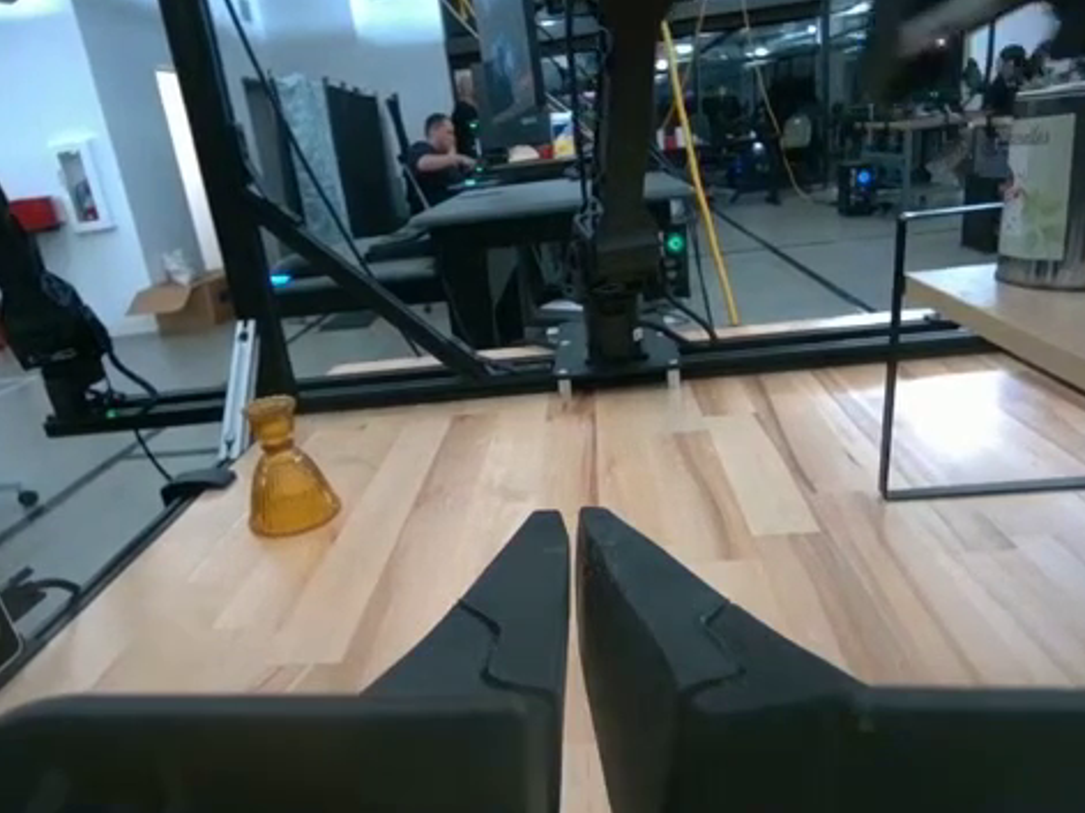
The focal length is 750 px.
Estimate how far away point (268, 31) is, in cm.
466.1
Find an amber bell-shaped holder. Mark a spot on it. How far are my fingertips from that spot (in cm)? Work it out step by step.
Where the fingertips would meet: at (574, 539), depth ≈ 10.9 cm
Amber bell-shaped holder: at (293, 500), depth ≈ 54.4 cm
Ahead = object depth - fingertip depth = 54.4 - 10.9 = 43.5 cm
Right of the fingertips ≈ -16.2 cm
Down from the fingertips ≈ 4.6 cm
Total distance = sqrt(ahead^2 + right^2 + down^2) = sqrt(43.5^2 + (-16.2)^2 + 4.6^2) = 46.6 cm
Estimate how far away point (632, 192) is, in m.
0.671
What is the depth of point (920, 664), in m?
0.340
